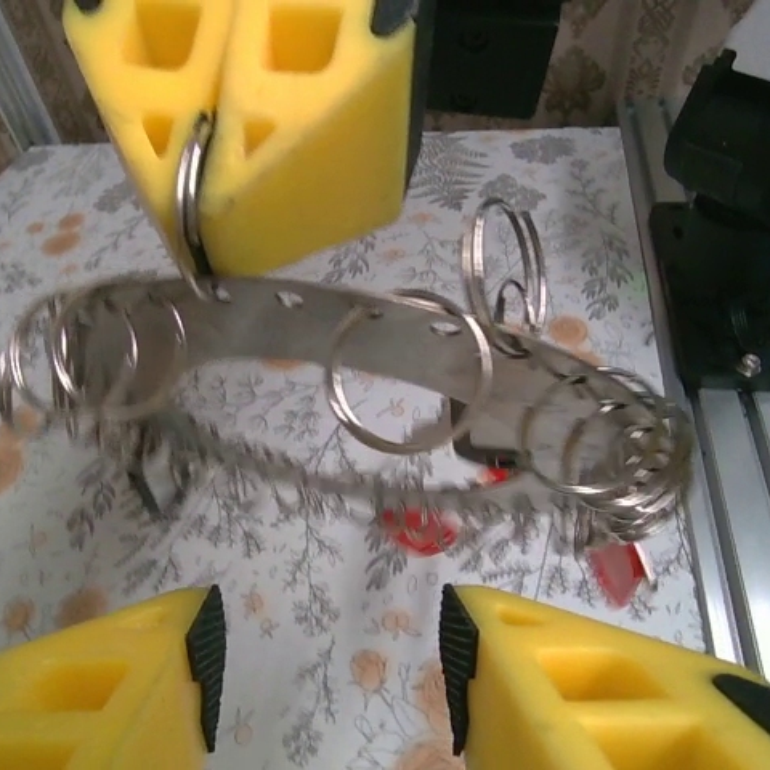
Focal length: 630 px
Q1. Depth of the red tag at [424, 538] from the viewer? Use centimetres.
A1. 35

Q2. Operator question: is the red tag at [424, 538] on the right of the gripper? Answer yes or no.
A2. Yes.

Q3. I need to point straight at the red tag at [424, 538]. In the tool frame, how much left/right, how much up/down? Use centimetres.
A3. right by 5, then down by 15

